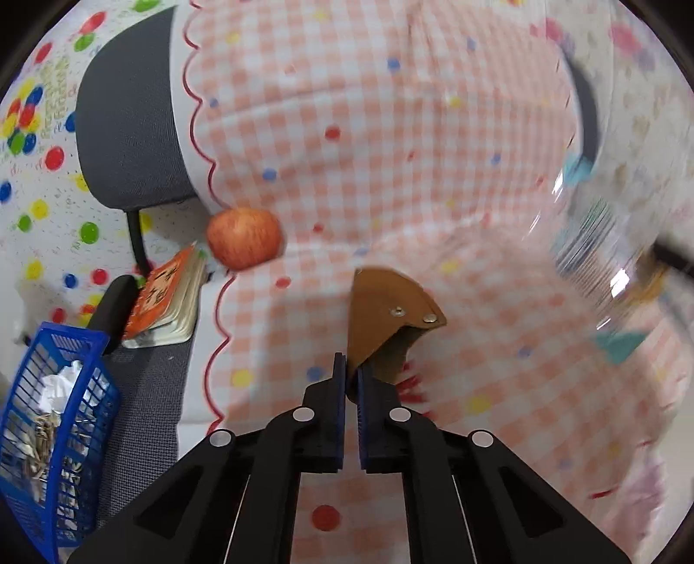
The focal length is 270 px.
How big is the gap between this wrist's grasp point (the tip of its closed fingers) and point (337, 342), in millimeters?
57

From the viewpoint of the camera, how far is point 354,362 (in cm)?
11.5

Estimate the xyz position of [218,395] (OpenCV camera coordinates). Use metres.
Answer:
(-0.088, 0.067, 0.157)

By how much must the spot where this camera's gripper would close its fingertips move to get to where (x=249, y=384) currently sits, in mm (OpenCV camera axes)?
(-66, 25, 33)

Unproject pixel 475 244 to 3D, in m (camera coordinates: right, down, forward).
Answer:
(0.144, -0.058, 0.277)

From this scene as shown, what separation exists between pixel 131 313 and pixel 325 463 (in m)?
0.25

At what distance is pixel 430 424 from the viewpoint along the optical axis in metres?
0.07

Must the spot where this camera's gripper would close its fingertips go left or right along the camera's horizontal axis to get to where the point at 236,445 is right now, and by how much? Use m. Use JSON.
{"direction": "left", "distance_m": 0.033}

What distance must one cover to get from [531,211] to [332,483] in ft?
1.50

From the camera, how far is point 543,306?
7.69 inches

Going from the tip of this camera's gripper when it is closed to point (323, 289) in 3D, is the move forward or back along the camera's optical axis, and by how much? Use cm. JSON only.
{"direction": "forward", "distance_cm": 10.2}

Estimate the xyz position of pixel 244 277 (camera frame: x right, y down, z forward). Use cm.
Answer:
(-10.2, -1.7, 24.7)

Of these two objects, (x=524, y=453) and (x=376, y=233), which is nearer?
(x=524, y=453)

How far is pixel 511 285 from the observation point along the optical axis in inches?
8.54

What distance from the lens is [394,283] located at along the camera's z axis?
0.554 feet

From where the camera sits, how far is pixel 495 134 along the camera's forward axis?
0.26 m

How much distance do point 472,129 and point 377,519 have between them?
37.4cm

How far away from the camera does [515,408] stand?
129 mm

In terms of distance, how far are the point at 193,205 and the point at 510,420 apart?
0.49 metres

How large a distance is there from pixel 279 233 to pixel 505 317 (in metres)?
0.24

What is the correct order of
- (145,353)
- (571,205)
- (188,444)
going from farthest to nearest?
(571,205) > (145,353) > (188,444)

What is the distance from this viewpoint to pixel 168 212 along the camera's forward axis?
1.193 feet

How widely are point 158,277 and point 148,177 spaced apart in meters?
0.11

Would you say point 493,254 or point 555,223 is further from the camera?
point 555,223

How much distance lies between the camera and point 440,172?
290 mm

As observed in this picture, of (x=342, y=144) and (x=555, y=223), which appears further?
(x=555, y=223)

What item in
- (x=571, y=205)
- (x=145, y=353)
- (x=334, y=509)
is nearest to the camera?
(x=334, y=509)
